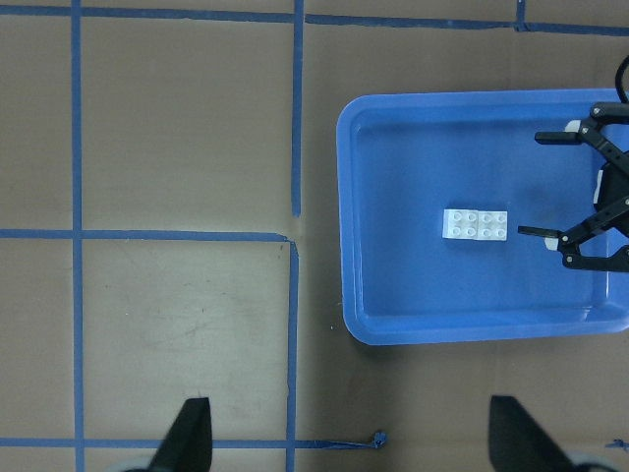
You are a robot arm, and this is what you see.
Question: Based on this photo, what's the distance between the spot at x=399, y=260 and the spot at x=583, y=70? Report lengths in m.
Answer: 0.297

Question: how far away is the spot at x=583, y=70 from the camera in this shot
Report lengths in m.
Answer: 0.512

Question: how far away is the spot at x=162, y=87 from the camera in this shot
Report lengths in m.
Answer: 0.499

